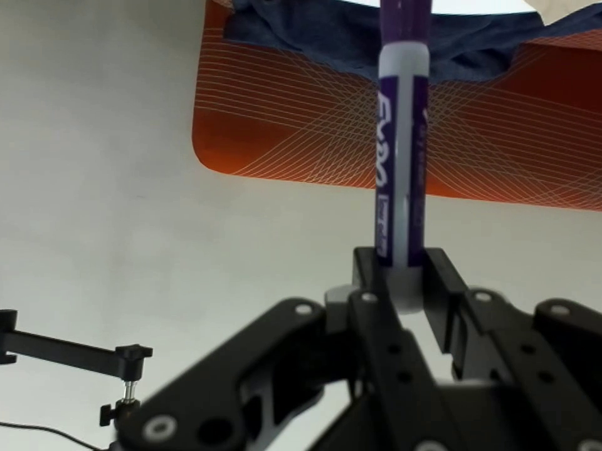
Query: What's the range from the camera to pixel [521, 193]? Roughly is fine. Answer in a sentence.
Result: In camera coordinates, pixel [521, 193] has a depth of 106 cm.
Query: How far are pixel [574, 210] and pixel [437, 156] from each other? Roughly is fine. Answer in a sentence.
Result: A string stretched from pixel [574, 210] to pixel [437, 156] would measure 44 cm.
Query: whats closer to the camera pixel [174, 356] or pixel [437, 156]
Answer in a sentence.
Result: Between pixel [174, 356] and pixel [437, 156], the lens is nearest to pixel [437, 156].
